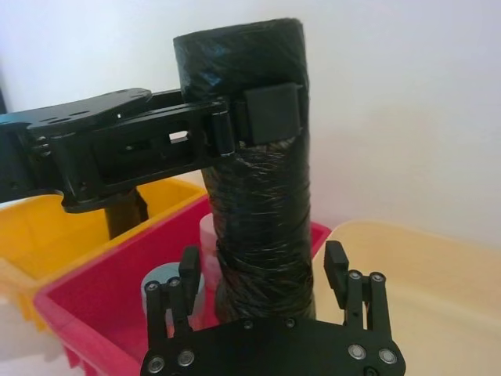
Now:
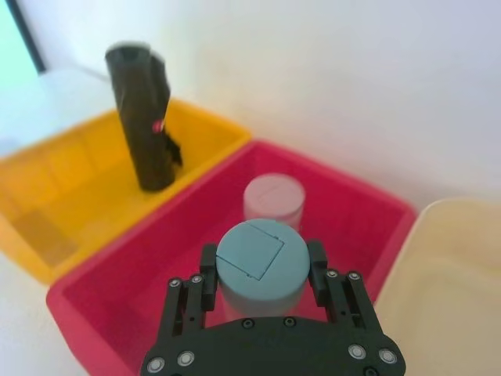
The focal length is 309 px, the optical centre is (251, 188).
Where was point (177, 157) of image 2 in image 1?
[143, 212]
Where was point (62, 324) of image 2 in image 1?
[45, 316]
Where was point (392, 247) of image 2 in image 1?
[312, 251]
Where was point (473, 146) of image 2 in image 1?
[367, 187]
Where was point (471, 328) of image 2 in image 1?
hidden
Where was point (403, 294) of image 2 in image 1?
[333, 302]
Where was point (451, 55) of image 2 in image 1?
[338, 125]
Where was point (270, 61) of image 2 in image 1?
hidden
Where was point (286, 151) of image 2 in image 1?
hidden
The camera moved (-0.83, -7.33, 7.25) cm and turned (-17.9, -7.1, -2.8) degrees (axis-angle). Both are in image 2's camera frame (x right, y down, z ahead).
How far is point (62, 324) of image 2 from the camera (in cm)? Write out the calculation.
In image 1: (45, 316)
Lens distortion: small
Corrected for the turn = (45, 316) rotated by (17.9, 7.1, 2.8) degrees = (105, 200)
Shift in y = 200 - 324 = -124 px
Pixels from centre = 200 - 188 = 12 px
Depth = (focal length * move down - pixels from centre * move ahead) / shift = (309 * (-7.33) - 12 * 7.25) / (-124) = (-2264.97 - 87) / (-124) = -2351.97 / (-124) = 19.0 cm
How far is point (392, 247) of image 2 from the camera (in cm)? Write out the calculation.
In image 1: (312, 251)
Lens distortion: small
Corrected for the turn = (312, 251) rotated by (17.9, 7.1, 2.8) degrees = (351, 158)
Shift in y = 158 - 247 = -89 px
Pixels from centre = 158 - 188 = -30 px
Depth = (focal length * move down - pixels from centre * move ahead) / shift = (309 * (-7.33) - (-30) * 7.25) / (-89) = (-2264.97 - (-217.5)) / (-89) = -2047.47 / (-89) = 23.0 cm
